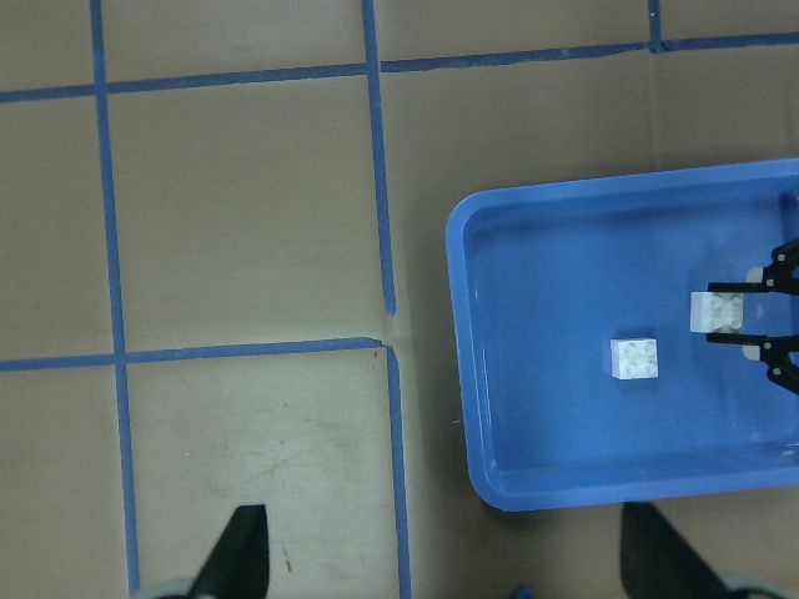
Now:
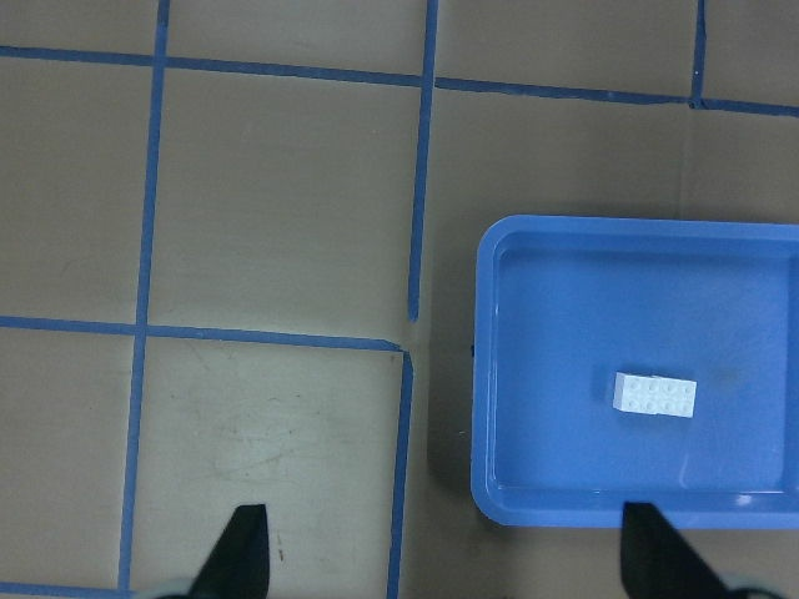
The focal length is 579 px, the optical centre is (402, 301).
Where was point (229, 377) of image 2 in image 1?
[213, 395]
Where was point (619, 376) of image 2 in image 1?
[614, 343]
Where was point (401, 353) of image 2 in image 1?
[383, 348]
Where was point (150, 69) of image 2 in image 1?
[93, 98]
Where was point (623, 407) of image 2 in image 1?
[622, 375]
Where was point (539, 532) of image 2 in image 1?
[550, 514]
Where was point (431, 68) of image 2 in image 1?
[374, 53]
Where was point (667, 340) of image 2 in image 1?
[658, 298]
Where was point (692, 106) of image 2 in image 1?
[653, 51]
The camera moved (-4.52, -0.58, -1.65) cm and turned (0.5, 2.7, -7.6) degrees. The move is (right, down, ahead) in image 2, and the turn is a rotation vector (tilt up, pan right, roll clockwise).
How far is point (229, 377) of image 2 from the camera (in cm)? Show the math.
Same point in image 1: (213, 395)
Lens distortion: small
Without the rotation = (213, 395) rotated by (-0.5, -2.7, 7.6) degrees = (171, 374)
Parallax in x = 171 − 229 = -58 px
Pixels from centre = 171 − 402 = -231 px
Depth = (focal length × move right − pixels from centre × move ahead) ÷ parallax = (579 × (-4.52) − (-231) × (-1.65)) ÷ (-58) = (-2617.08 − 381.15) ÷ (-58) = -2998.23 ÷ (-58) = 51.7 cm
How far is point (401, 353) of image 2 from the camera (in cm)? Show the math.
Same point in image 1: (383, 348)
Lens distortion: small
Without the rotation = (383, 348) rotated by (-0.5, -2.7, 7.6) degrees = (349, 348)
Parallax in x = 349 − 401 = -52 px
Pixels from centre = 349 − 402 = -53 px
Depth = (focal length × move right − pixels from centre × move ahead) ÷ parallax = (579 × (-4.52) − (-53) × (-1.65)) ÷ (-52) = (-2617.08 − 87.45) ÷ (-52) = -2704.53 ÷ (-52) = 52.0 cm
